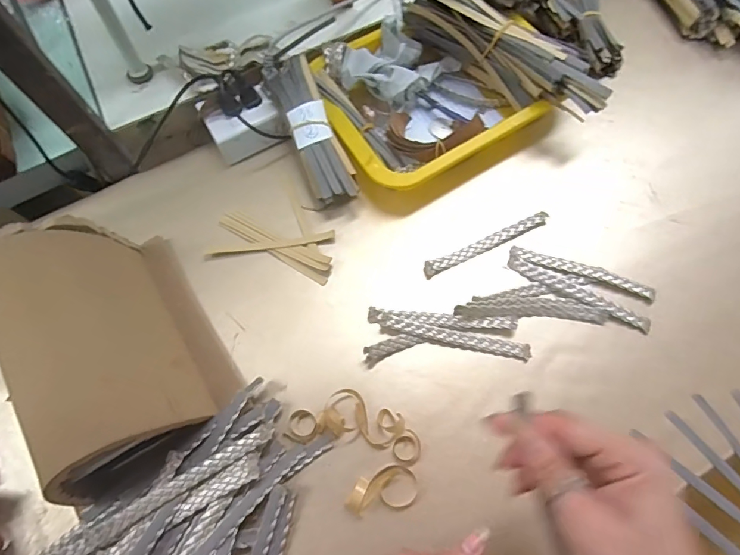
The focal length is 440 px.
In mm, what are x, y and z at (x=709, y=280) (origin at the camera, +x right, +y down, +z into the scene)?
(317, 3, 413)

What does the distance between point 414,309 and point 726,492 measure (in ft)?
0.936

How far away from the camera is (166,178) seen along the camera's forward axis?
1.585 ft

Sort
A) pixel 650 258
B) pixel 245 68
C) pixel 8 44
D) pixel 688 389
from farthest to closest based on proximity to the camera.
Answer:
pixel 245 68 > pixel 650 258 > pixel 688 389 > pixel 8 44

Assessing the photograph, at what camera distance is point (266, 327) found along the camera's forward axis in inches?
16.62

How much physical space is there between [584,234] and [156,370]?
1.337ft

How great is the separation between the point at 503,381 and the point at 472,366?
0.094ft

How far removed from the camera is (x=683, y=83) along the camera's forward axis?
498 millimetres

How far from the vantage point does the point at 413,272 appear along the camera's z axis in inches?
17.07

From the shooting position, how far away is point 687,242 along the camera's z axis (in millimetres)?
431

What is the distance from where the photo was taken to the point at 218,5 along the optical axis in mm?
529

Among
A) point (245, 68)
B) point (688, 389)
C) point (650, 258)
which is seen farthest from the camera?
point (245, 68)

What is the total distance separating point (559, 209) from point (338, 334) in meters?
0.256

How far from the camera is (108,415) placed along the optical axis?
0.312m

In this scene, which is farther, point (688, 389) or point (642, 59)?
point (642, 59)

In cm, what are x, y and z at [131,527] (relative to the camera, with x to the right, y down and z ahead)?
(-17.7, 18.6, 32.8)

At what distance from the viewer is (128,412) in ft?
1.039

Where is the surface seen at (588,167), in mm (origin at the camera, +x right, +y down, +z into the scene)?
(232, -117, 469)

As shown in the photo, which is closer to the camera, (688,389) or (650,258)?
(688,389)

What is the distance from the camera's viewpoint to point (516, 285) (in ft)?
1.379

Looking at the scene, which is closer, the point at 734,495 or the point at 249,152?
the point at 734,495

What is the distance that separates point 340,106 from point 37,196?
0.351 m

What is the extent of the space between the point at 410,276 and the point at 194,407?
0.222 m
